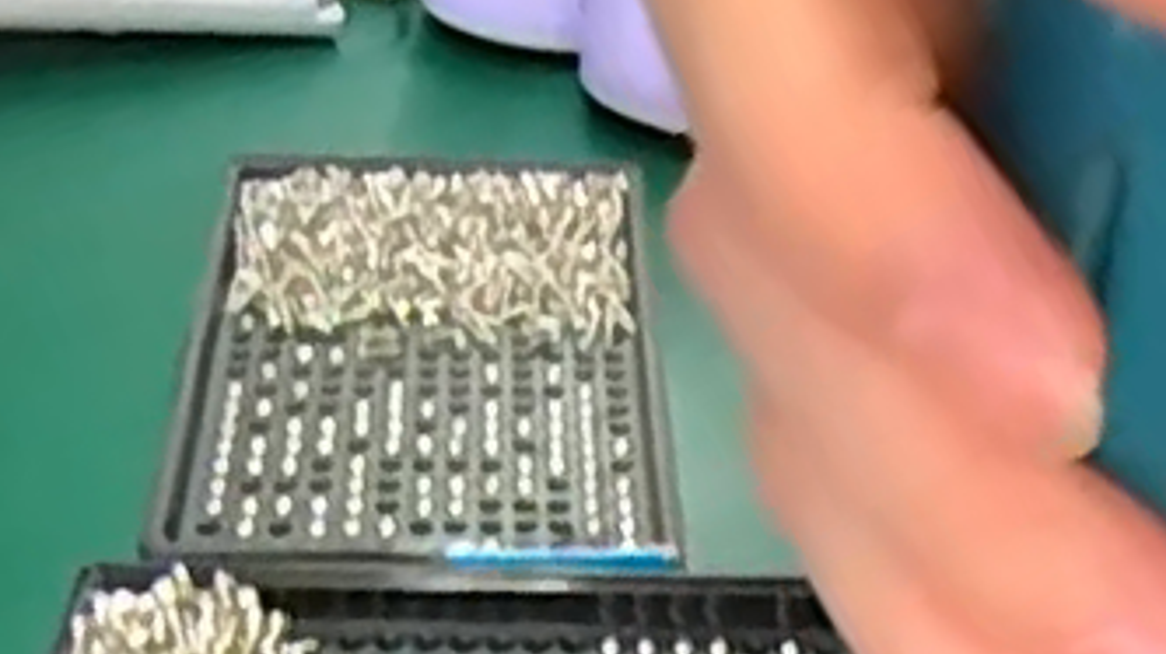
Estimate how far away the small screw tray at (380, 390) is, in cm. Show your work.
Edges: (146, 530), (681, 533)
Physical size ≈ 10.0 cm
Size in the image = √((681 − 146)² + (533 − 530)²) = 535 px
Focal length ≈ 1950 px
Depth = focal length × physical size ÷ size in the image = 1950 × 10.0 ÷ 535 = 36.4 cm
